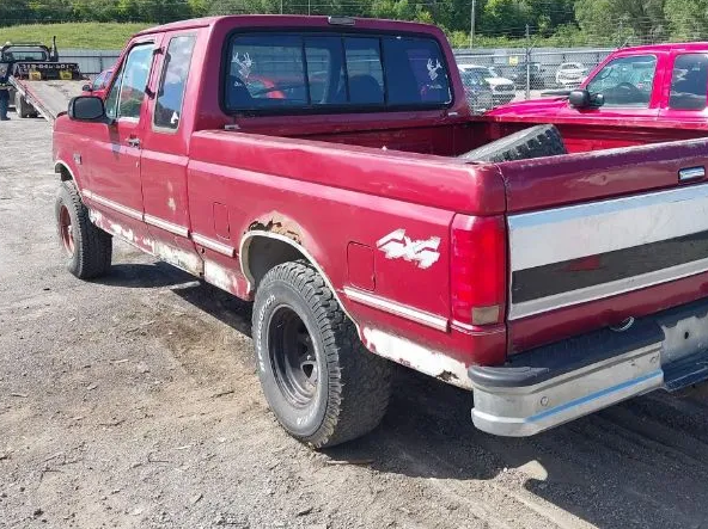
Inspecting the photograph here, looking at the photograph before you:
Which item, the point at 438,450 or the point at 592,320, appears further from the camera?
the point at 438,450

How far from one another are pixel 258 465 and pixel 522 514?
1.21 metres

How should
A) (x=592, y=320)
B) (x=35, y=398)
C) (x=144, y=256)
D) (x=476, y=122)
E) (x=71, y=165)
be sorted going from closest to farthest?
(x=592, y=320)
(x=35, y=398)
(x=476, y=122)
(x=71, y=165)
(x=144, y=256)

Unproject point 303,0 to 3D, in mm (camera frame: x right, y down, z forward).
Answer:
(-3993, -20738, 62122)

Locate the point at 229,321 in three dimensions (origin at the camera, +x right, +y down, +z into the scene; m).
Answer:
(-0.87, 0.40, 5.71)

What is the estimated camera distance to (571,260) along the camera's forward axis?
279 cm

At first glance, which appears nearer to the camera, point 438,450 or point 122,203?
point 438,450

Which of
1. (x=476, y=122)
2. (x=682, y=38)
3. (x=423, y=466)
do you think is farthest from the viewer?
(x=682, y=38)

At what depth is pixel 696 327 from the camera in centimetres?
325

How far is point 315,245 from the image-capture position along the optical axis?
3413mm

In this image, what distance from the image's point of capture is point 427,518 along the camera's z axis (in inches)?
126

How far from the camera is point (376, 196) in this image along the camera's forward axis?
9.97 ft

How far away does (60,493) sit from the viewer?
3541mm

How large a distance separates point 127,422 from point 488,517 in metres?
1.98

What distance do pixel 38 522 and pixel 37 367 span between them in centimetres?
183

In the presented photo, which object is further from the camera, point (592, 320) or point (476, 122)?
point (476, 122)

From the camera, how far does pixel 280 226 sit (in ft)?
11.9

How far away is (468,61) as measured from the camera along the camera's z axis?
88.7 feet

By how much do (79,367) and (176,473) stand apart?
5.26 ft

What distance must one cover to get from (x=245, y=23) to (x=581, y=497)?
10.1 feet

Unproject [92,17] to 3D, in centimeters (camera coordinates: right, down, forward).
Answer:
(-2462, -2338, 7580)

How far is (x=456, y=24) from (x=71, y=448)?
256 feet

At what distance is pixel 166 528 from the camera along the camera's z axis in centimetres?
324
